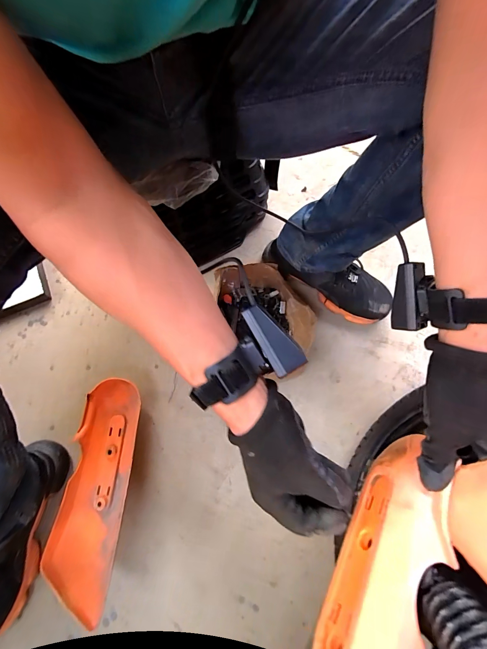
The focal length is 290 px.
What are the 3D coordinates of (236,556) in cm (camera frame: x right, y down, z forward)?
(-1.2, 38.2, 47.7)

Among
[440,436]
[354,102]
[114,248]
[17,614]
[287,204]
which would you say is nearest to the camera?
[114,248]

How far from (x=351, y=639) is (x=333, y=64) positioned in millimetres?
486

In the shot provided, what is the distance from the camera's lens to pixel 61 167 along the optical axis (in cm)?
19.3

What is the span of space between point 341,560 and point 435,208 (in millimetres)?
324

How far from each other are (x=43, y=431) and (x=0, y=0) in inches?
22.79

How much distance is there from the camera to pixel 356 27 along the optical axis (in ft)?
0.81

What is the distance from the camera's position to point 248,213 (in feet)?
1.98

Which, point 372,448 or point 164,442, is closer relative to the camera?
point 372,448

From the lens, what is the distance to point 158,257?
23.1 centimetres

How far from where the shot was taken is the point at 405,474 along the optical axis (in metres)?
0.28

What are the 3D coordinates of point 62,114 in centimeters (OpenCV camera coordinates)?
(-11.8, -13.7, 18.9)

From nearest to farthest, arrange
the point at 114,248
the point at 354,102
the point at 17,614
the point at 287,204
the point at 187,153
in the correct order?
the point at 114,248, the point at 354,102, the point at 187,153, the point at 17,614, the point at 287,204

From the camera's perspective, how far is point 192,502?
1.620 feet

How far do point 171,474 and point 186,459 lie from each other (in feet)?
0.11

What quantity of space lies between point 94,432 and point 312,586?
1.454ft

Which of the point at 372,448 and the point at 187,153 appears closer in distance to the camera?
the point at 187,153

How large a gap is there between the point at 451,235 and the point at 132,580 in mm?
621

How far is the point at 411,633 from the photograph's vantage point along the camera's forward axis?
0.21m

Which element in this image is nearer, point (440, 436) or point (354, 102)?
point (440, 436)

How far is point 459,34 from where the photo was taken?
172 mm

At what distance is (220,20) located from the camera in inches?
10.24

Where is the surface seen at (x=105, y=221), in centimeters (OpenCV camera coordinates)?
(-10.3, -7.7, 21.5)
